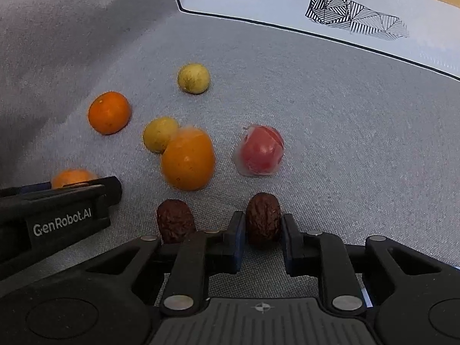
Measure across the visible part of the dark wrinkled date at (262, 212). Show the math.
Physical size ≈ 2.9 cm
Endpoints: (262, 192), (263, 246)
Apparent size = √((263 − 262)² + (246 − 192)²) = 54 px
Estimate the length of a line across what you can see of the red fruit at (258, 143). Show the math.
Physical size ≈ 3.1 cm
Endpoints: (258, 125), (258, 175)
Apparent size = 175 − 125 = 50 px
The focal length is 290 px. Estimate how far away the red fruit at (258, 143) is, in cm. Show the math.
Distance from the camera = focal length × physical size / apparent size = 290 × 3.1 / 50 = 18.0 cm
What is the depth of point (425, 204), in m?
0.172
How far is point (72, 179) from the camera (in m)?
0.158
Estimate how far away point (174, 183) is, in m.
0.174
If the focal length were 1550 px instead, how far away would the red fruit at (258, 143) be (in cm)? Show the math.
Distance from the camera = focal length × physical size / apparent size = 1550 × 3.1 / 50 = 96.1 cm
